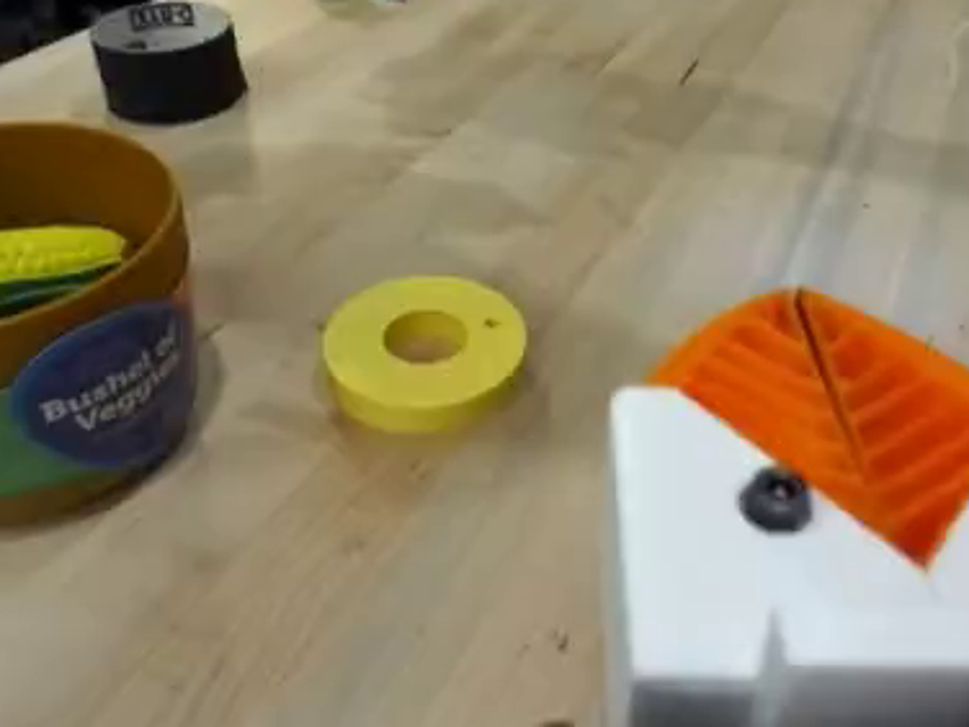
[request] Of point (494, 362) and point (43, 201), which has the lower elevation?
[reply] point (494, 362)
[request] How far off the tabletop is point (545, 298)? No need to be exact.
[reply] 0 cm
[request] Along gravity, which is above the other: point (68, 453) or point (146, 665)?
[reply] point (68, 453)
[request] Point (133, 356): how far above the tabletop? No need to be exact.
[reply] 6 cm
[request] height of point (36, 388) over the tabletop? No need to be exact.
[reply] 7 cm
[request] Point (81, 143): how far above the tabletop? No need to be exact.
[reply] 9 cm
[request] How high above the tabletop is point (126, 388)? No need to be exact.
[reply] 5 cm
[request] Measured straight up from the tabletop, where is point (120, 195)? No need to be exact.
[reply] 7 cm
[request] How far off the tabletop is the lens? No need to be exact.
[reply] 29 cm
